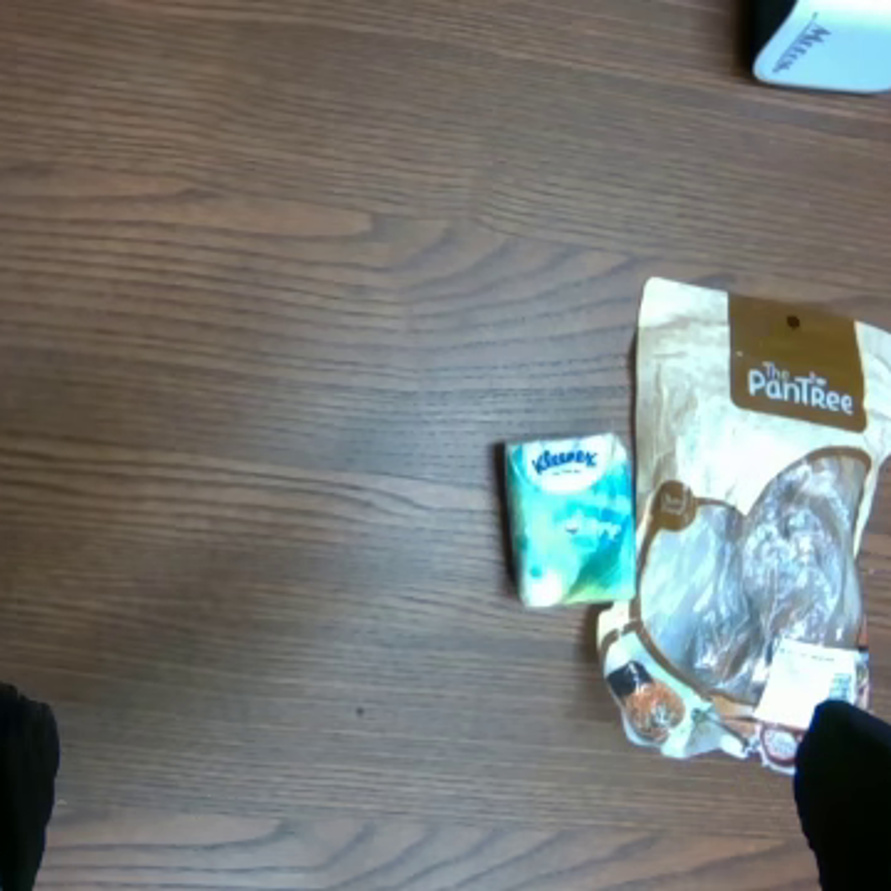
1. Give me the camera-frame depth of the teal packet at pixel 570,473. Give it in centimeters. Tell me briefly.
Estimated at 36.0cm.
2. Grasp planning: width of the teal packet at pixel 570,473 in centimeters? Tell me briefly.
About 5.4cm, judging by the image.
